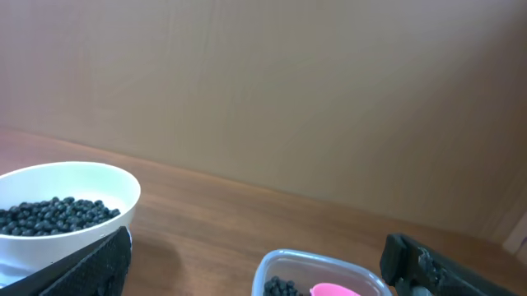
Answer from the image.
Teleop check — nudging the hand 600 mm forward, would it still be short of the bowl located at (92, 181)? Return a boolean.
false
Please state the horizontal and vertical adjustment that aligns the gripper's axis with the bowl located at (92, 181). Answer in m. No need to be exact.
left 0.25 m / down 0.14 m
